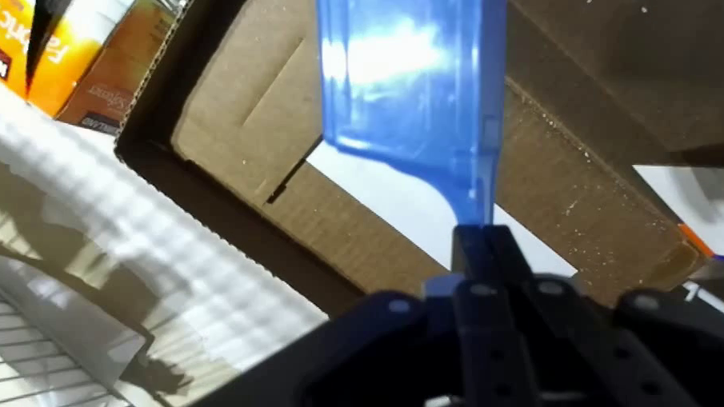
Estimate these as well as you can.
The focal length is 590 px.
### What's the distance from my viewpoint to the box at [335, 223], in inches?
13.3 inches

### How far off is the spot at pixel [290, 125] from whoever took this picture, in inches?
12.4 inches

### How far away does the spot at pixel [504, 342] sit from the point where this was shot, in inches?
3.9 inches

### Which one's nearer, the spot at pixel [591, 192] or the spot at pixel [699, 331]?
the spot at pixel [699, 331]

### How far is the spot at pixel [74, 145] from where the picture was taken, in inches?
31.6 inches

### Please tell me the depth of the spot at pixel [77, 376] as seen from the camera. Answer in inches.
27.6 inches

### What is the depth value of the spot at pixel [240, 202], in inches?
13.5 inches

